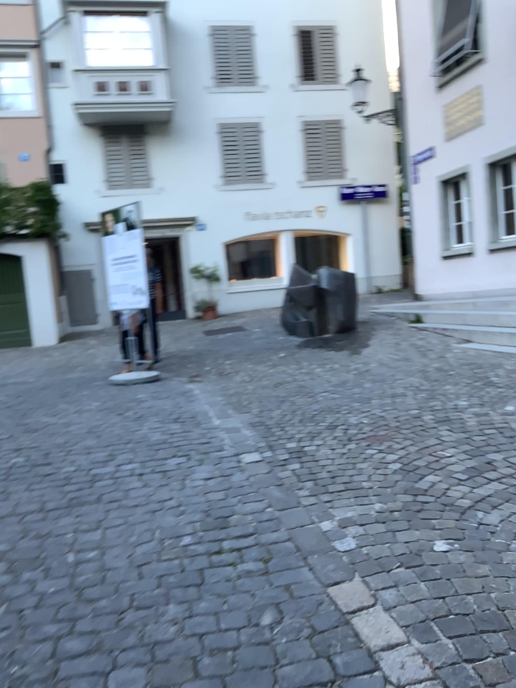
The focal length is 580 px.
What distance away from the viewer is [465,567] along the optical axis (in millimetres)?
2318

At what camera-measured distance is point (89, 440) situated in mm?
4672

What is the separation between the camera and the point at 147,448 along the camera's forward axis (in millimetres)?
4371

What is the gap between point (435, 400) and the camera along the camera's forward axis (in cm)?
474

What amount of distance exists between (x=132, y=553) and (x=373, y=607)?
1.20 metres

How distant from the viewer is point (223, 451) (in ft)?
13.7

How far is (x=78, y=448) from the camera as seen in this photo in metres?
4.48

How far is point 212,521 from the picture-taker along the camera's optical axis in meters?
3.02

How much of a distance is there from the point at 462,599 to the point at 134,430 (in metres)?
3.32

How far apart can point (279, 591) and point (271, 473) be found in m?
1.34

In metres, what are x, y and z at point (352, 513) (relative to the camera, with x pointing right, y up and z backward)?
(0.48, -0.90, -2.92)

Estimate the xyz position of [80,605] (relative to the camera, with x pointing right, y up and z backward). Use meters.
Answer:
(-0.71, -1.09, -2.34)

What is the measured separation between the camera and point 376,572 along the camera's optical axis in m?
2.35

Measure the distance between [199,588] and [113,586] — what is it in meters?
0.38

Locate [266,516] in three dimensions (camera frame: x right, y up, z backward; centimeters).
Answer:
(5, -94, -302)

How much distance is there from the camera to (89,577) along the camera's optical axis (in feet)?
8.38

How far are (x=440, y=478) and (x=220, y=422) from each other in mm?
2215
